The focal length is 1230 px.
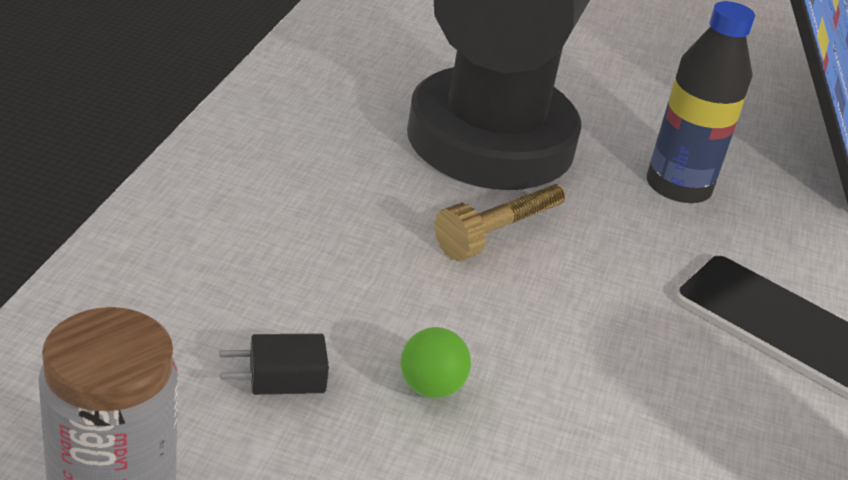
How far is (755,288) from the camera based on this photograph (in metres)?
0.87

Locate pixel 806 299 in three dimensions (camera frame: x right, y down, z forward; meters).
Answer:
(0.269, 0.042, 0.864)

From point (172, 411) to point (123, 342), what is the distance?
43mm

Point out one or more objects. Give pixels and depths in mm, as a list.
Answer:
- ball (435, 362): 721 mm
- bottle (703, 107): 904 mm

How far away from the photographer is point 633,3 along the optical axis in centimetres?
122.5

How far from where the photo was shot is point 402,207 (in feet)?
2.95

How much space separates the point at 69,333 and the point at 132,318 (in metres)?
0.03

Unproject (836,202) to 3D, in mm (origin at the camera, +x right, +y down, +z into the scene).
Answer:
(331, -30, 985)

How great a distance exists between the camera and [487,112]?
3.031 feet

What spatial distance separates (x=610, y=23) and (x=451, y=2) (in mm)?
359

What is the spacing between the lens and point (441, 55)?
108.8 centimetres

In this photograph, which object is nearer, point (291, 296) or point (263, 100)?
point (291, 296)

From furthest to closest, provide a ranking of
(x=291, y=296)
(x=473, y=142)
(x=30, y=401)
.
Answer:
(x=473, y=142) > (x=291, y=296) > (x=30, y=401)

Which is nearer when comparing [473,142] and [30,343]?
[30,343]

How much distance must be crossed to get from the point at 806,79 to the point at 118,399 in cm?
79.6

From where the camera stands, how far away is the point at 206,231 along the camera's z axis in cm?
84.7

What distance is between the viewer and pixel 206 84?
7.669 feet

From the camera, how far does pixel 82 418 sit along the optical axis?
57.2cm
